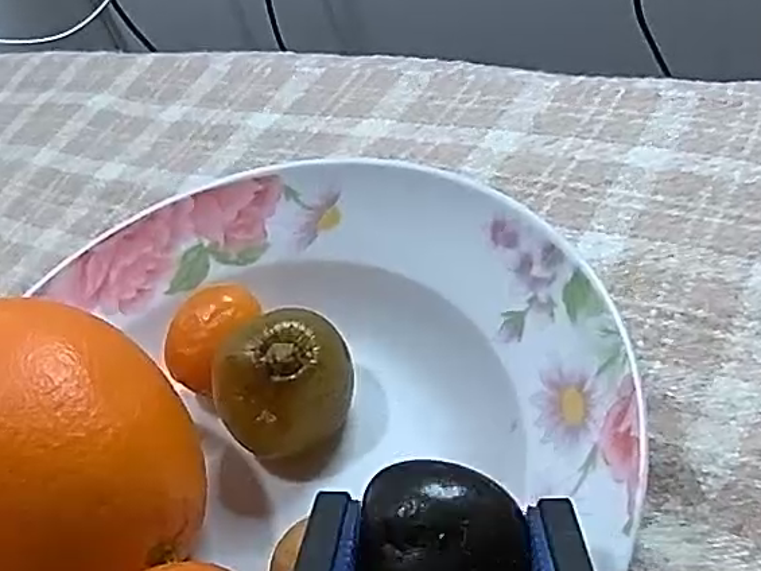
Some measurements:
From this view, does the brown round fruit located at <287, 364> appear narrower than 0.6 inches? Answer yes or no.
no
Which way across the photo must the brown round fruit located at <287, 364> be dragged so that it reaches the flowered plate located at <489, 352>? Answer right or left.
right
